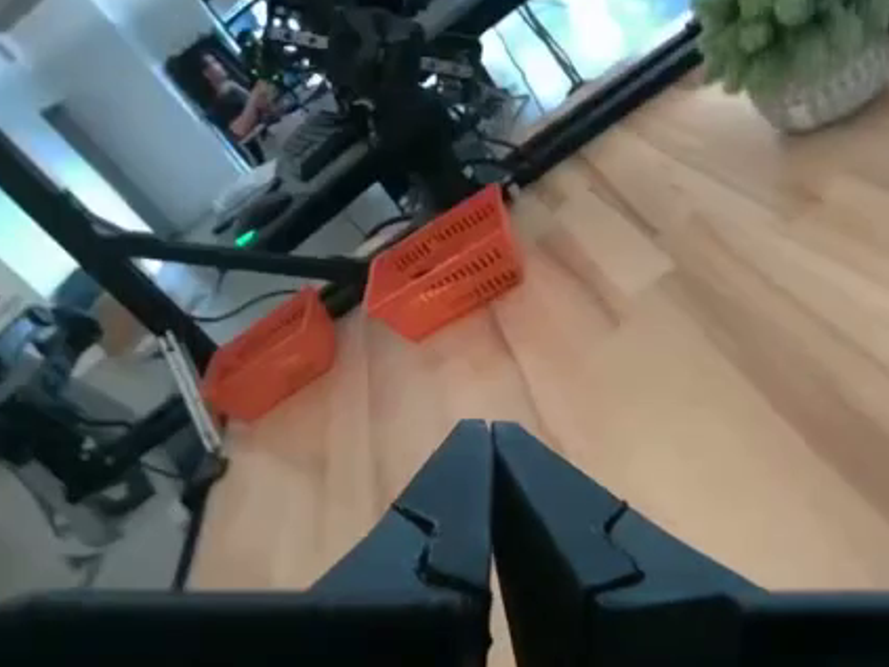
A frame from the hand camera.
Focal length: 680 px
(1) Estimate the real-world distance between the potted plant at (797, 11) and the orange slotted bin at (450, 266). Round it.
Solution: 12 in
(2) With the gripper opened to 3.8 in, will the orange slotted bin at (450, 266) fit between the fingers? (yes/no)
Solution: no
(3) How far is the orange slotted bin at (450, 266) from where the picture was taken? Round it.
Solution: 23 in
